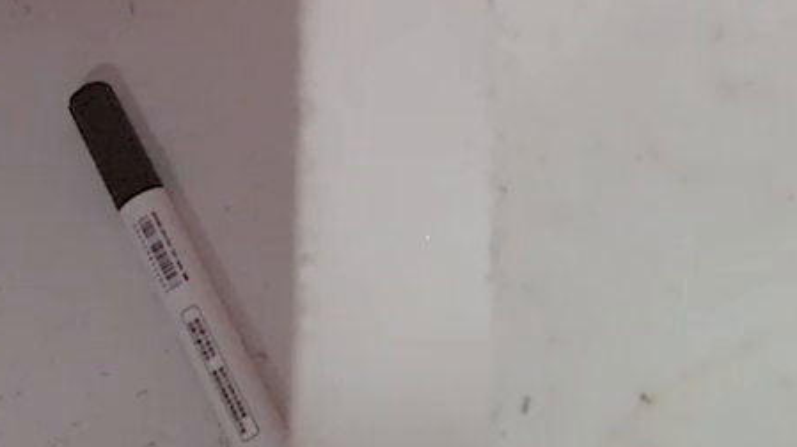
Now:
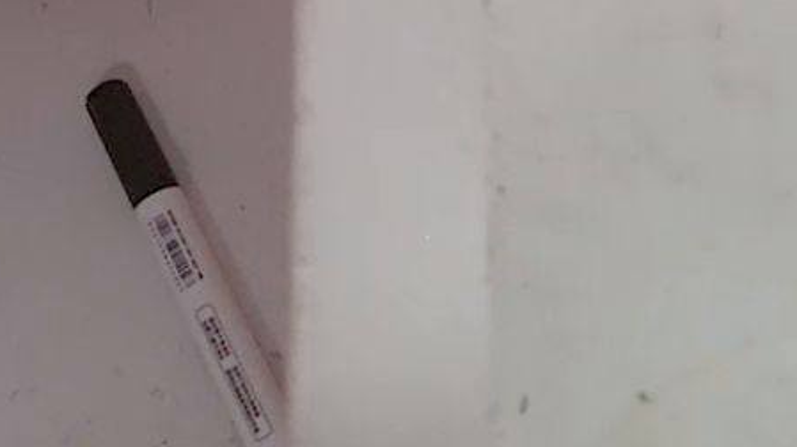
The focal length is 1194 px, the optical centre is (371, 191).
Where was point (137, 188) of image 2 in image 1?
[121, 190]
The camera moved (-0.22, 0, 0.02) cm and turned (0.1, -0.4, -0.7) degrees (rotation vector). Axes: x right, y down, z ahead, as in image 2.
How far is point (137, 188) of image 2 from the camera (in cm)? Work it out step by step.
In image 1: (121, 190)
Lens distortion: small
With the camera's turn undone = (121, 190) rotated by (-0.1, 0.4, 0.7) degrees = (130, 189)
Parallax in x = 130 − 137 = -7 px, too small to triangulate
Estimated depth ≈ 35.7 cm
